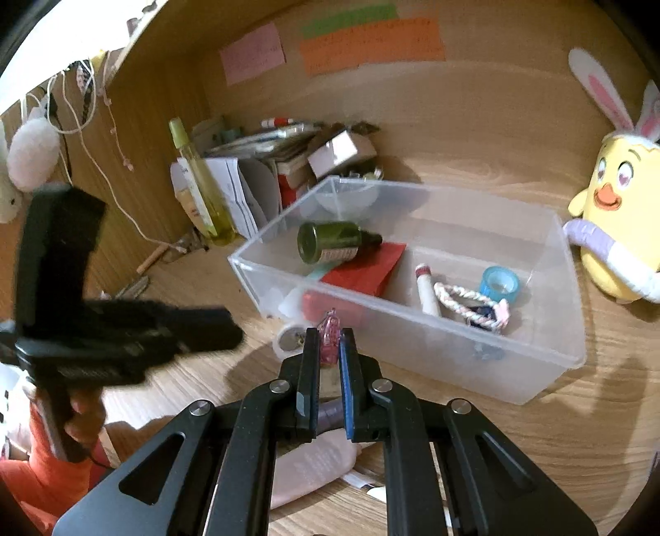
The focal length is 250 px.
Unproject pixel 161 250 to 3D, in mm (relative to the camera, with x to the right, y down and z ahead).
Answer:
(-322, -47, 426)

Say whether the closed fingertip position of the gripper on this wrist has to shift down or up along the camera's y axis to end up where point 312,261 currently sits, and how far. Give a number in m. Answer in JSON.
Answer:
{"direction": "up", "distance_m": 0.049}

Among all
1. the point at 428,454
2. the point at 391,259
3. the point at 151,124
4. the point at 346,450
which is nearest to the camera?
the point at 428,454

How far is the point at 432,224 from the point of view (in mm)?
250

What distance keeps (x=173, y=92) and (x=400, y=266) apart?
0.534 m

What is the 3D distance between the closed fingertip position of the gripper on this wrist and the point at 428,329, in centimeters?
5.4

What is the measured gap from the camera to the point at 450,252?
0.848 feet

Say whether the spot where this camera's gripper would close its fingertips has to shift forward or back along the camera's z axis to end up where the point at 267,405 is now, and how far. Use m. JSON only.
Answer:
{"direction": "back", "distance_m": 0.061}

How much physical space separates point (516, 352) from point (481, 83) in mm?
303

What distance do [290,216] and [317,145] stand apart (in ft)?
0.405

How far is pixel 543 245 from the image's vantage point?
7.24 inches

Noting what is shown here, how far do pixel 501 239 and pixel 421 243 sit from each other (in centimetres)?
9.3

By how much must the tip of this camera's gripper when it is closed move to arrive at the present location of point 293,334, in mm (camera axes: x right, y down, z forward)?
(-26, 12, 72)

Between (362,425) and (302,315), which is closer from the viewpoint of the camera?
(362,425)

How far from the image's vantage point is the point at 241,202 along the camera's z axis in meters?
0.316

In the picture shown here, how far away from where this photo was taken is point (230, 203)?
349 mm

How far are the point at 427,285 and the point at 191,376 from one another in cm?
23.9

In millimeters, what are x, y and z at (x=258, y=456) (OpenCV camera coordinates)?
(-16, 43, 48)

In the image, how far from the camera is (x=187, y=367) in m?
0.221

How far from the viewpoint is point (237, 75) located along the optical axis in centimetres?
34.7

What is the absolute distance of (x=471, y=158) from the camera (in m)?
0.274

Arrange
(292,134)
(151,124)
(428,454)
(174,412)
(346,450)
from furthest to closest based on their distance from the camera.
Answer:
1. (151,124)
2. (292,134)
3. (174,412)
4. (346,450)
5. (428,454)

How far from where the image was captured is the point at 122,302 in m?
0.147

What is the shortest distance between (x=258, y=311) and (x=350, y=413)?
20.8 centimetres

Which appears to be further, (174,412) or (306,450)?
(174,412)

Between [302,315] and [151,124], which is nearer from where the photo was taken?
[302,315]

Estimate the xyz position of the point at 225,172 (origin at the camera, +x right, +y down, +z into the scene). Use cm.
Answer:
(-13.4, -13.7, 30.4)
